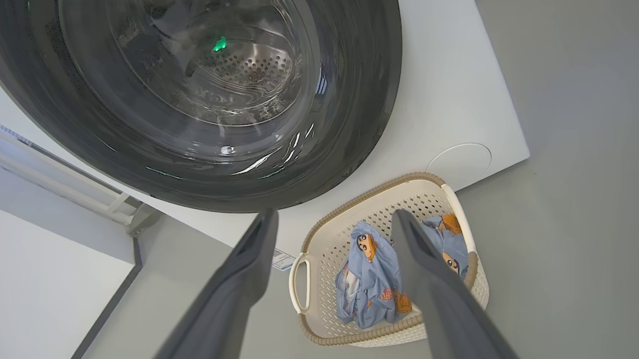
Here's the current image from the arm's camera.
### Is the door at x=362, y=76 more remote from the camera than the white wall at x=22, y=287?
No.

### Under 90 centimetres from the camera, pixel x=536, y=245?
Yes.

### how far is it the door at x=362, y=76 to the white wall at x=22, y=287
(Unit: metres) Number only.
1.741

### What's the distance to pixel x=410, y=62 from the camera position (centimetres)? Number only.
35.1

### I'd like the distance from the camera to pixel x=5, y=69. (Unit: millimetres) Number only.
325

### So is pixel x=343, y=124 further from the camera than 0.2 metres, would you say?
Yes.

